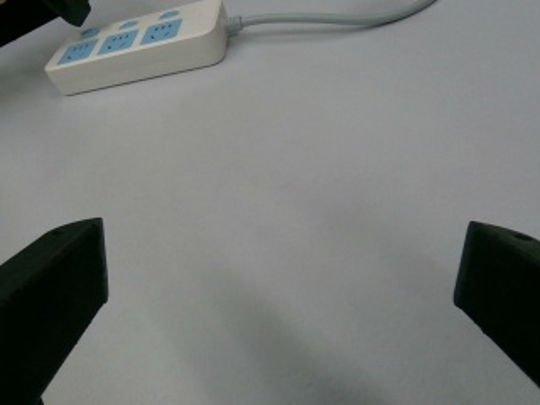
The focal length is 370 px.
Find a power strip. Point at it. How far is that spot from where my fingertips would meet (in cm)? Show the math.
Where the fingertips would meet: at (271, 223), depth ≈ 11.2 cm
Power strip: at (164, 43), depth ≈ 29.7 cm
Forward = object depth − fingertip depth = 29.7 − 11.2 = 18.5 cm
Right of the fingertips ≈ -7.2 cm
Down from the fingertips ≈ -13.6 cm
Straight-line distance = √(forward² + right² + down²) = √(18.5² + (-7.2)² + (-13.6)²) = 24.1 cm
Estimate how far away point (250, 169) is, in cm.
22.5
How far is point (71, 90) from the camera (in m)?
0.340
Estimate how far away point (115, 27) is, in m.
0.345
